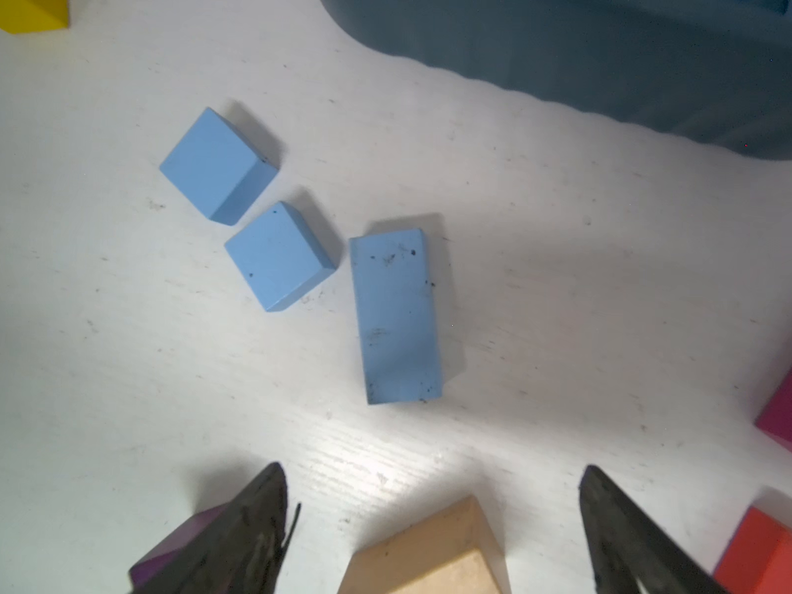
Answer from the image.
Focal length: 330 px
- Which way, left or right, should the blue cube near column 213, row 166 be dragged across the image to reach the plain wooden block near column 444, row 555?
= right
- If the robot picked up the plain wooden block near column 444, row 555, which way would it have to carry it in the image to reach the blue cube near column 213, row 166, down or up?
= up
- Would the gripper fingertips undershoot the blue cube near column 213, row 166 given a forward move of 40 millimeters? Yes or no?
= yes
